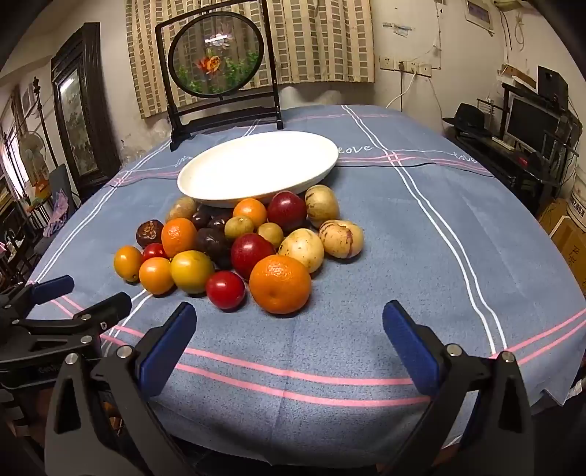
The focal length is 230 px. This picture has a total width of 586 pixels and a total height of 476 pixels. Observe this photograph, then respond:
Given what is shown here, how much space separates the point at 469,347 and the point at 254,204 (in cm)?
23.5

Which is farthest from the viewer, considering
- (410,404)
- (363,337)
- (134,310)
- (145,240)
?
(145,240)

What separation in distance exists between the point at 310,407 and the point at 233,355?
0.205 feet

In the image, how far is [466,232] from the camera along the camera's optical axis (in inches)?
7.89

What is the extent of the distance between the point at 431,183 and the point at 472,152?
971 millimetres

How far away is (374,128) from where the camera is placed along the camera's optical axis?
479mm

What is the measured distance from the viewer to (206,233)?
198 mm

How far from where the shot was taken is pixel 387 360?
12.0 centimetres

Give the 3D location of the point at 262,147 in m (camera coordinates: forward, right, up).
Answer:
(0.422, -0.055, 0.183)

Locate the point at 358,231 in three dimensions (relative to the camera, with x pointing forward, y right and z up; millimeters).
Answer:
(192, 61, 7)

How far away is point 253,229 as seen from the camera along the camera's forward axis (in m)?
0.208

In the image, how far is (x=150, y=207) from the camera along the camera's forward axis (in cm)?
32.6

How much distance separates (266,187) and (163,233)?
15.9cm

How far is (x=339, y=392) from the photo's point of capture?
11.0cm

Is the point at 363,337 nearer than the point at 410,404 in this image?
No

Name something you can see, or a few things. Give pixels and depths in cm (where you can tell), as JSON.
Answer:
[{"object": "empty white oval plate", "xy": [256, 165], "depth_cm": 37.6}, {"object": "monitor", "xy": [527, 121]}]

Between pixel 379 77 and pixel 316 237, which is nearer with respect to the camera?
pixel 316 237

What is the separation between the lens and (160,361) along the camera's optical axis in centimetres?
6.7
